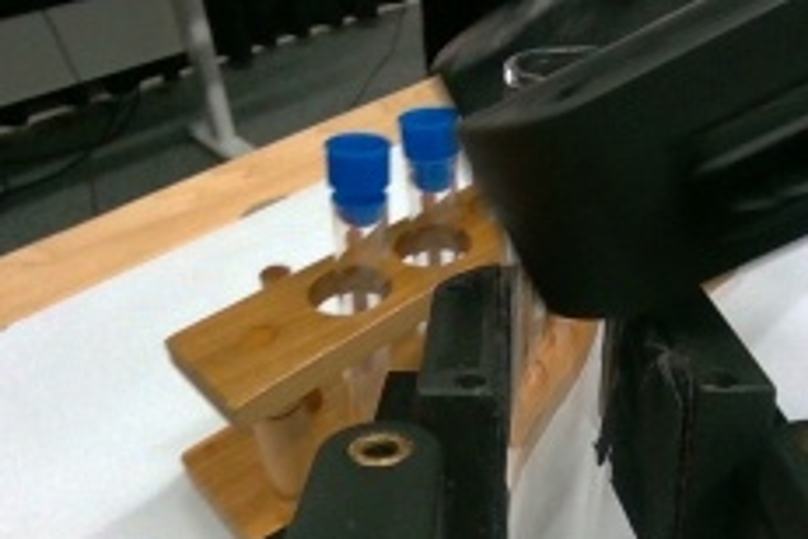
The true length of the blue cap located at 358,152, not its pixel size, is 0.8 inches.
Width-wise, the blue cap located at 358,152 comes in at 0.5 inches.
